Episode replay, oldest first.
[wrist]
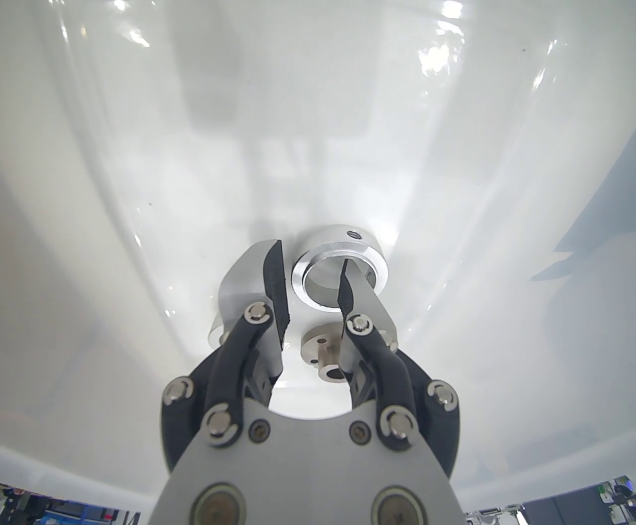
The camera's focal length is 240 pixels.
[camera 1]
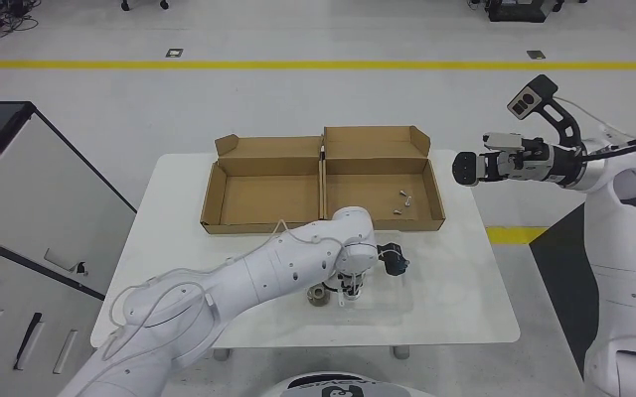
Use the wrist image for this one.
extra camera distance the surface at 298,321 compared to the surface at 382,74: 8.6 cm
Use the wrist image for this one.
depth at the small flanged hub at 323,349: 16.7 cm
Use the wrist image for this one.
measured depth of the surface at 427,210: 11.4 cm
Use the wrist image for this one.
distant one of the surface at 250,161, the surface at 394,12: The surface at 250,161
